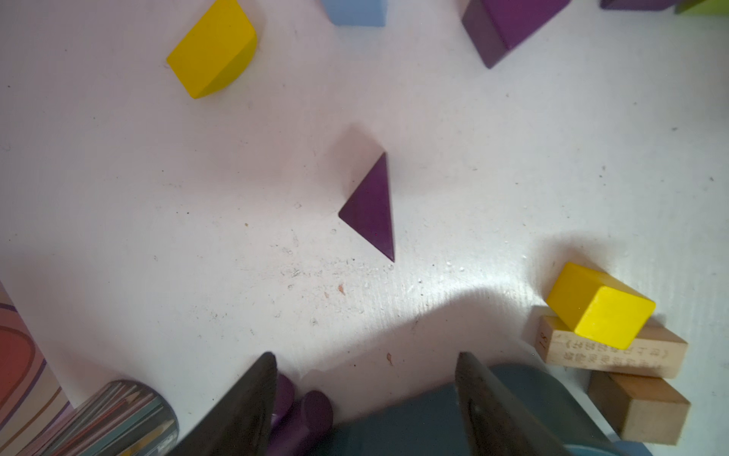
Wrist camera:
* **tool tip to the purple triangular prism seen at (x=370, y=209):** 72 millimetres
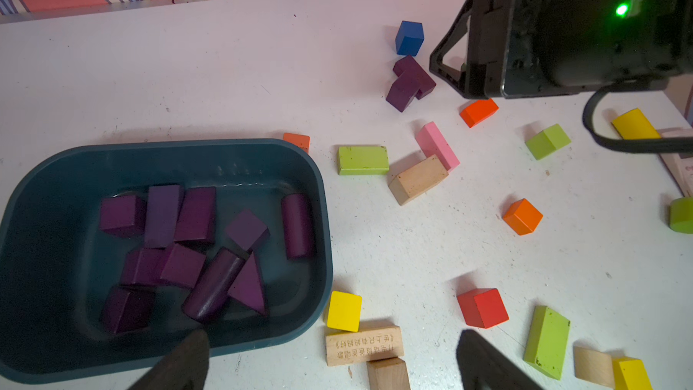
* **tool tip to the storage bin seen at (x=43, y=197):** 271 millimetres
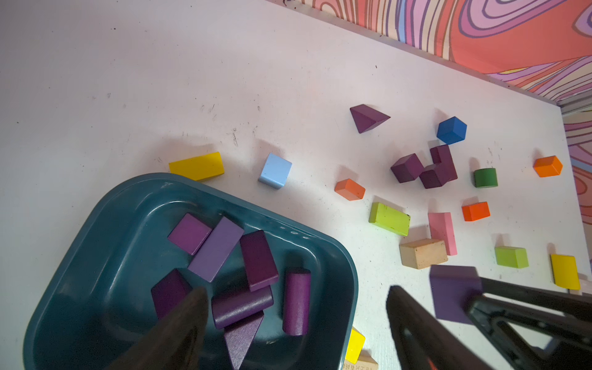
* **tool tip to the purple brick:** 124 millimetres
